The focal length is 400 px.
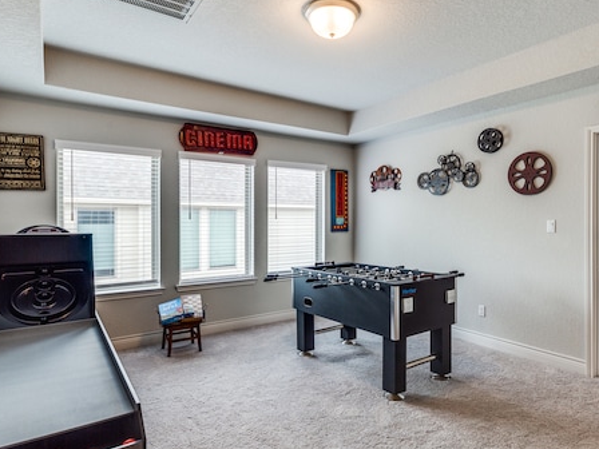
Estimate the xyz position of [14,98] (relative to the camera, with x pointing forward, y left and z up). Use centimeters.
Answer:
(381, 246, 110)

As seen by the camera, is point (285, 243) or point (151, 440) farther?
point (285, 243)

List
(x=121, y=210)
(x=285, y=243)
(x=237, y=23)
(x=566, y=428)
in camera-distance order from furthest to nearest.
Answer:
1. (x=285, y=243)
2. (x=121, y=210)
3. (x=237, y=23)
4. (x=566, y=428)

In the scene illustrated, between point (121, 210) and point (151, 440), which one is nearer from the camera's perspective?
point (151, 440)

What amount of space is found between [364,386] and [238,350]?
1.47 meters

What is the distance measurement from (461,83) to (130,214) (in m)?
3.53

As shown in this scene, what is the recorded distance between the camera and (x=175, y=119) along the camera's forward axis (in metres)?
4.52

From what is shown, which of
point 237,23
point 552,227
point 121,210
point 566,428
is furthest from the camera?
point 121,210

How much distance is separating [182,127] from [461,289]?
353cm

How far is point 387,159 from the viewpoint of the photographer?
5.25 metres

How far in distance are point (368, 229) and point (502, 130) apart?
2.30m

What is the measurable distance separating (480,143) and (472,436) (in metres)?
2.82

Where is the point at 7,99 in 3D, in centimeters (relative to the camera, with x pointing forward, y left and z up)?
(379, 249, 108)

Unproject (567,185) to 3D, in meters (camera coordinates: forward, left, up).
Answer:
(3.29, -2.36, 0.35)

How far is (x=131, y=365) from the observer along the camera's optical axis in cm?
379

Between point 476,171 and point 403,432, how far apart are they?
2.76 meters

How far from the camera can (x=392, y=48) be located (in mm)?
3193

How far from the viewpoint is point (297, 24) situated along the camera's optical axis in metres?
2.86

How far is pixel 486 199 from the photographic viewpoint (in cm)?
400

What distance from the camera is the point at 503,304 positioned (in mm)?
3842

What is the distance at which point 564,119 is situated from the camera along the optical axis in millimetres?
3302

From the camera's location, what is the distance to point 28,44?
2741 mm

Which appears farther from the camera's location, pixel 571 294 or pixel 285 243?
pixel 285 243
